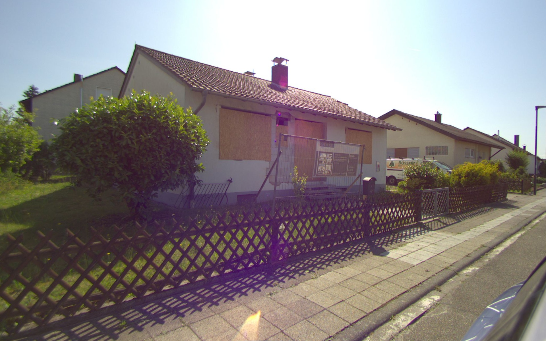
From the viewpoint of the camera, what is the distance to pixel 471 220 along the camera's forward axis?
785 centimetres

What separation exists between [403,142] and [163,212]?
2433 centimetres

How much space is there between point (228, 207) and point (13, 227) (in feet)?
14.4

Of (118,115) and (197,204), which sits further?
(197,204)

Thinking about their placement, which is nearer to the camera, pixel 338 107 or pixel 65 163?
pixel 65 163

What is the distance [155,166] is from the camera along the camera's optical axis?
5.14m

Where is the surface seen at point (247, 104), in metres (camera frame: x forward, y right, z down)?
(9.58, -0.75, -2.03)

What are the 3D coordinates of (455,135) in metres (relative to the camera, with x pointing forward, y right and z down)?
(22.33, 14.74, -2.38)

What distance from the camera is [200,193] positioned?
850 centimetres

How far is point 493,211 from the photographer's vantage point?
31.3ft

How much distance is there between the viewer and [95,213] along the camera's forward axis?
6762 millimetres

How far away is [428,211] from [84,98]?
28.2m

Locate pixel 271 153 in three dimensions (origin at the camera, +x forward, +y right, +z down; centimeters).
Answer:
(1031, 9, -49)

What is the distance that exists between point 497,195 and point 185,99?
1340 centimetres

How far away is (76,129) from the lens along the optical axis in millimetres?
4898

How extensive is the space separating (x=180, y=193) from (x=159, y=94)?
9.79 feet

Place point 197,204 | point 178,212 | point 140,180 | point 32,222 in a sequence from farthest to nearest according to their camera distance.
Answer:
1. point 197,204
2. point 178,212
3. point 32,222
4. point 140,180

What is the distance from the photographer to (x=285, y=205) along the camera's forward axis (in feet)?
27.7

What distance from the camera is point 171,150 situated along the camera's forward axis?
5.44 metres

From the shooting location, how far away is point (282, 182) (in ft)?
35.1

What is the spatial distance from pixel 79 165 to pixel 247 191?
5.44 metres

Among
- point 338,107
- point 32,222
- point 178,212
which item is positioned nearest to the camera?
point 32,222

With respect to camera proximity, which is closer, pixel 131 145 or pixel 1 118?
pixel 131 145
